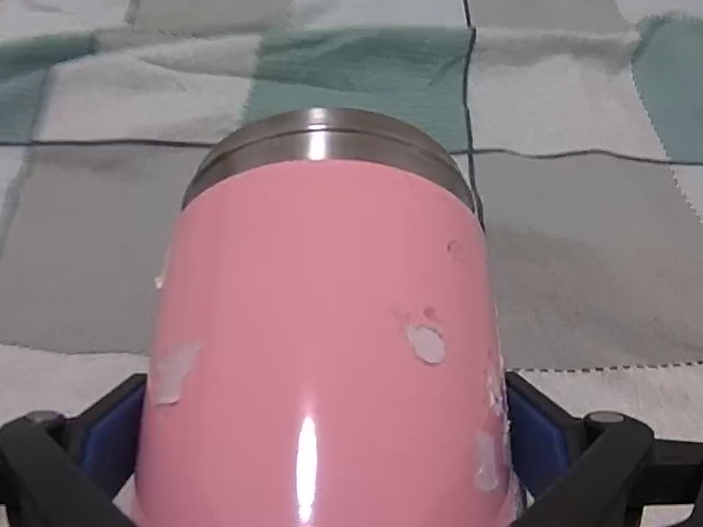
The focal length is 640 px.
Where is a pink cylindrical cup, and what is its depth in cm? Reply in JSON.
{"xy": [325, 409], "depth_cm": 9.0}
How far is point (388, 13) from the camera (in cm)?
31.6
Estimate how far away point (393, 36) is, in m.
0.286
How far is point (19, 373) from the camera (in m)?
0.202
